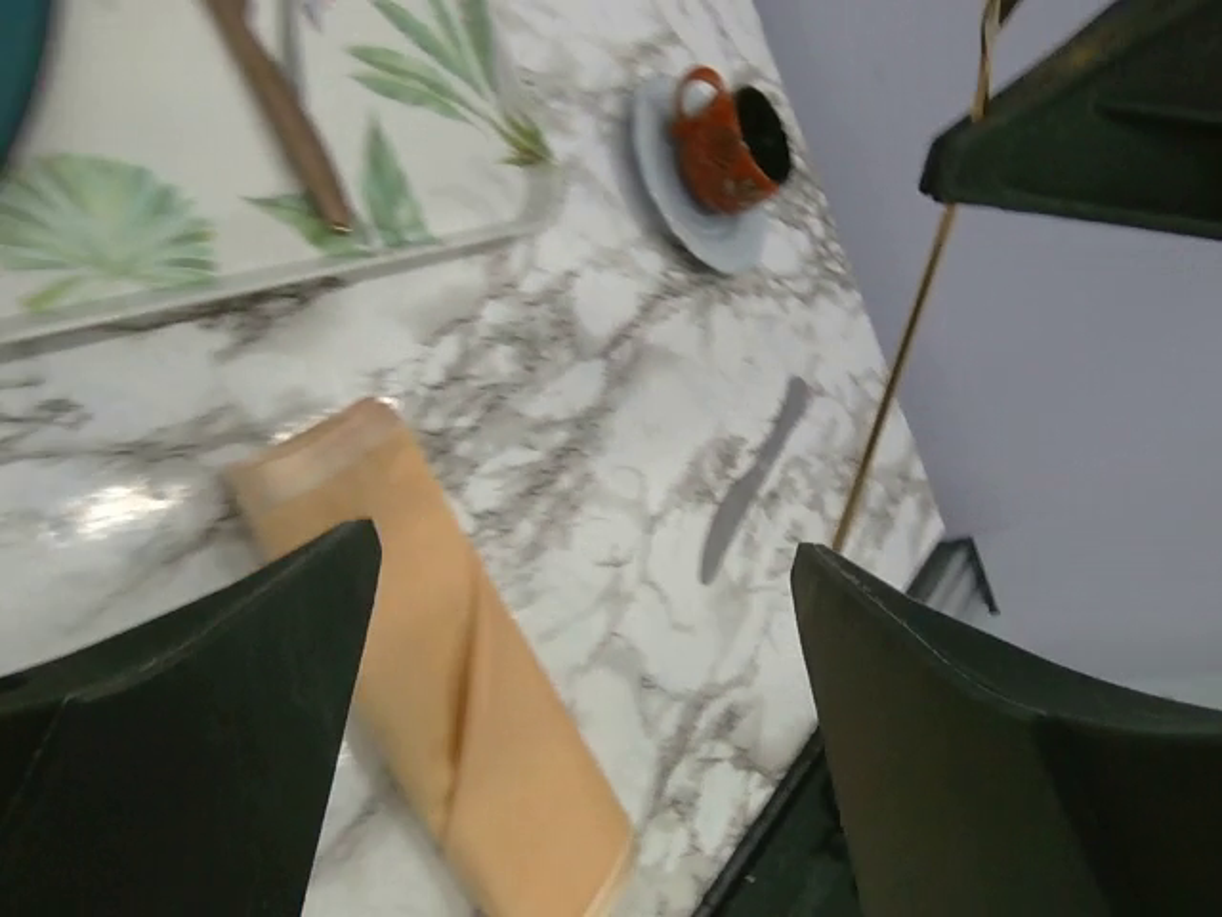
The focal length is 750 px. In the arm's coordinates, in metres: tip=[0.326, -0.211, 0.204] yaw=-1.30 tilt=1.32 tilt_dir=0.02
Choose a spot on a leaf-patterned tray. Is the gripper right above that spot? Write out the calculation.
Leaf-patterned tray: at (149, 195)
Where the gripper would land: (242, 639)
Offset right in the image ≈ -0.063 m
Offset up in the image ≈ 0.155 m
Image right, in the arm's axes = (cos(yaw), sin(yaw)) = (cos(-1.30), sin(-1.30)) = (0.267, -0.964)
Image up, in the arm's axes = (-sin(yaw), cos(yaw)) = (0.964, 0.267)
Move = offset right · image right + offset up · image up = -0.063 · (0.267, -0.964) + 0.155 · (0.964, 0.267) = (0.133, 0.102) m
Target = tip + move = (0.326, -0.211) + (0.133, 0.102) = (0.459, -0.109) m
Distance to move = √(0.133² + 0.102²) = 0.168 m
Lined up (within 0.02 m)? 0.168 ≥ 0.02, so no
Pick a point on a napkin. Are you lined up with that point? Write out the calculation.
Napkin: at (485, 753)
Where the gripper would land: (242, 639)
Offset right in the image ≈ 0.098 m
Offset up in the image ≈ -0.041 m
Image right, in the arm's axes = (cos(yaw), sin(yaw)) = (cos(-1.30), sin(-1.30)) = (0.267, -0.964)
Image up, in the arm's axes = (-sin(yaw), cos(yaw)) = (0.964, 0.267)
Move = offset right · image right + offset up · image up = 0.098 · (0.267, -0.964) + (-0.041) · (0.964, 0.267) = (-0.013, -0.105) m
Target = tip + move = (0.326, -0.211) + (-0.013, -0.105) = (0.313, -0.316) m
Distance to move = √((-0.013)² + (-0.105)²) = 0.106 m
Lined up (within 0.02 m)? 0.106 ≥ 0.02, so no
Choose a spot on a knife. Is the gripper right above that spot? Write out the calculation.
Knife: at (722, 526)
Where the gripper would land: (242, 639)
Offset right in the image ≈ 0.296 m
Offset up in the image ≈ 0.099 m
Image right, in the arm's axes = (cos(yaw), sin(yaw)) = (cos(-1.30), sin(-1.30)) = (0.267, -0.964)
Image up, in the arm's axes = (-sin(yaw), cos(yaw)) = (0.964, 0.267)
Move = offset right · image right + offset up · image up = 0.296 · (0.267, -0.964) + 0.099 · (0.964, 0.267) = (0.174, -0.259) m
Target = tip + move = (0.326, -0.211) + (0.174, -0.259) = (0.500, -0.470) m
Distance to move = √(0.174² + (-0.259)²) = 0.312 m
Lined up (within 0.02 m)? 0.312 ≥ 0.02, so no
